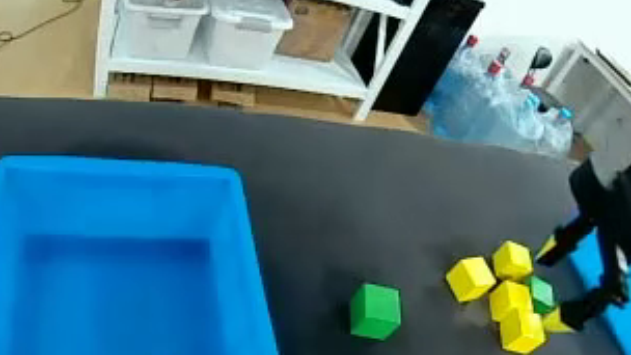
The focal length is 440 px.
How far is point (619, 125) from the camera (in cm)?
251.1
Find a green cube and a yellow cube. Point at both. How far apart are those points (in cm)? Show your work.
Green cube: pixel (374, 306), depth ~ 31.8 cm
Yellow cube: pixel (472, 279), depth ~ 38.3 cm
Difference across the image ~ 9.6 cm
Depth difference = 38.3 - 31.8 = 6.5 cm
Distance = sqrt(difference across the image**2 + depth difference**2) = sqrt(9.6**2 + 6.5**2) = 11.6 cm
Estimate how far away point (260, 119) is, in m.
0.45
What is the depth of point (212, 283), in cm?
30.4
